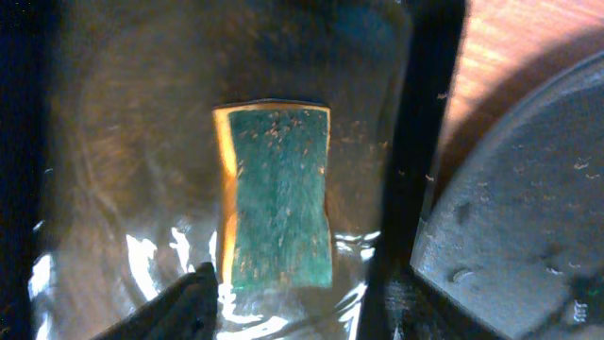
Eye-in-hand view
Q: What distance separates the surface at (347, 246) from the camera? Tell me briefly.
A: The surface at (347, 246) sits about 0.179 metres away.
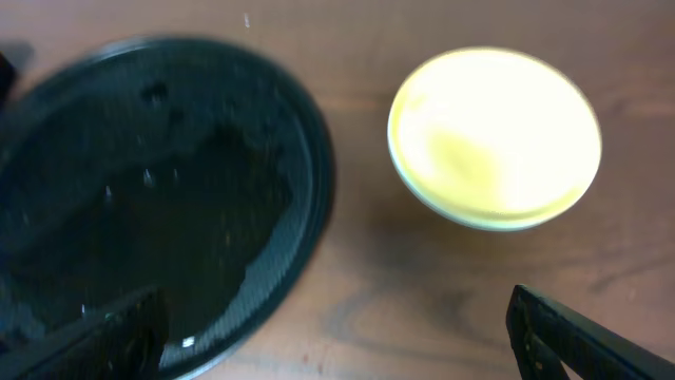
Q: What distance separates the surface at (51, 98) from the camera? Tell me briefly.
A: The surface at (51, 98) sits about 0.370 metres away.
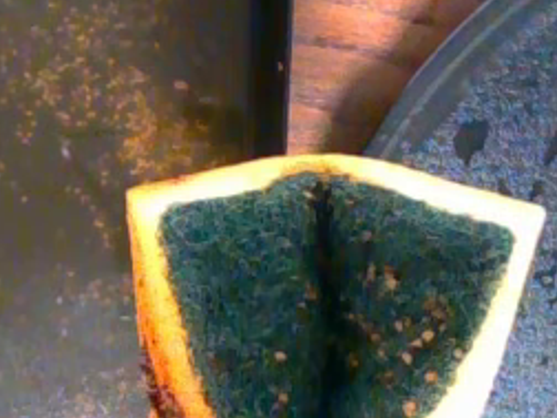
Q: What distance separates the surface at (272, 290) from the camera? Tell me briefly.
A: The surface at (272, 290) sits about 0.099 metres away.
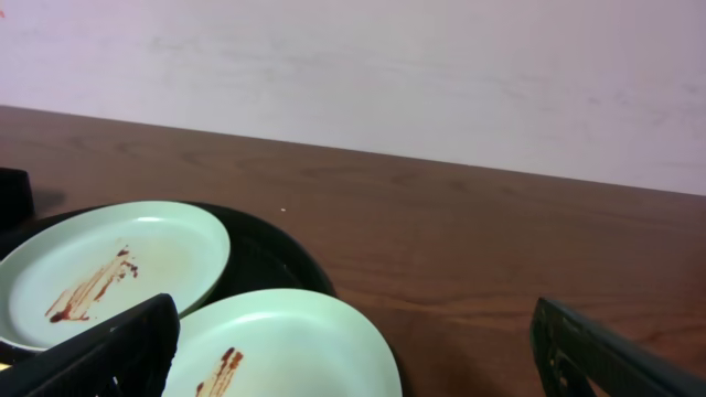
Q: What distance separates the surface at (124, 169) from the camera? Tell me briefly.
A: The surface at (124, 169) sits about 0.491 metres away.
